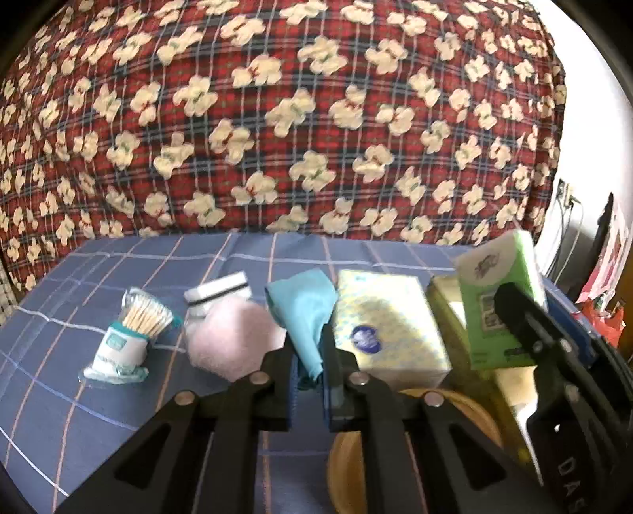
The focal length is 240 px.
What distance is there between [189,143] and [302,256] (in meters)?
0.262

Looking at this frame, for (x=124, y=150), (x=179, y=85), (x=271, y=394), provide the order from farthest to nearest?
(x=124, y=150) > (x=179, y=85) > (x=271, y=394)

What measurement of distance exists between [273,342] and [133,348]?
0.120 meters

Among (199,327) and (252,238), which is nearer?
(199,327)

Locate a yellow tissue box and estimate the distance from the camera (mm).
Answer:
[386,328], 177 mm

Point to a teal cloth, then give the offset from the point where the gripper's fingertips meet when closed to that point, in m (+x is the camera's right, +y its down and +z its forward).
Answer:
(307, 307), offset (-0.001, -0.018, -0.018)

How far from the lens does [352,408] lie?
2.66 inches

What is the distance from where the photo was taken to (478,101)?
319mm

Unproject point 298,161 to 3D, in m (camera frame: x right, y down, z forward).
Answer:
(-0.017, -0.176, 0.362)

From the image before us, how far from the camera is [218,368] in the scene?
0.520 feet

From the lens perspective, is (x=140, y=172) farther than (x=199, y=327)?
Yes

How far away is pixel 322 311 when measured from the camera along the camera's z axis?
11.7 cm

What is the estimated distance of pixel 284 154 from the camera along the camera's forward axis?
0.352 m

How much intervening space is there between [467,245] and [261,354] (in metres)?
0.554

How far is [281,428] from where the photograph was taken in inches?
2.57

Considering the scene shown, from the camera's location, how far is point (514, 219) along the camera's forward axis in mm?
479

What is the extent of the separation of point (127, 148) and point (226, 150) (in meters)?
0.189

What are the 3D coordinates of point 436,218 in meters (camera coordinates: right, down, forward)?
(0.276, -0.114, 0.466)

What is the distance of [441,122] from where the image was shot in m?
0.346
